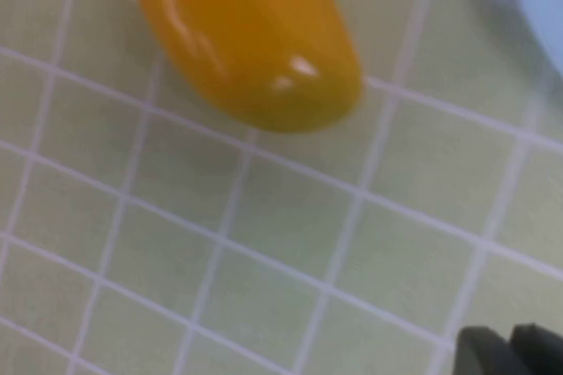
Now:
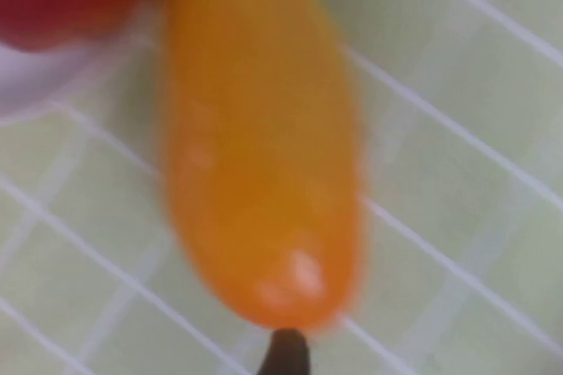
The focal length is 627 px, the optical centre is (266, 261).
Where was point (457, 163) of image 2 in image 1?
out of view
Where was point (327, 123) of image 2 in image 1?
out of view
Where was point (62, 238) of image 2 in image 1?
out of view
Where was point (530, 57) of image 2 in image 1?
out of view
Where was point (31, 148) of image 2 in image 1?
out of view
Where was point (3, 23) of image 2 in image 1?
out of view
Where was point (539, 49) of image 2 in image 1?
out of view
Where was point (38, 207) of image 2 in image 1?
out of view
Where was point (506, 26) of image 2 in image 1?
out of view
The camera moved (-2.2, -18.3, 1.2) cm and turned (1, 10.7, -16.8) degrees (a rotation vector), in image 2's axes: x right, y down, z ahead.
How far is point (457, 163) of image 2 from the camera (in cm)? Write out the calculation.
Match in image 1: out of view, so can't triangulate
Depth ≈ 23.9 cm
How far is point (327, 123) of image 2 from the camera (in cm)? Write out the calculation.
Match in image 1: out of view, so can't triangulate
Depth ≈ 19.7 cm
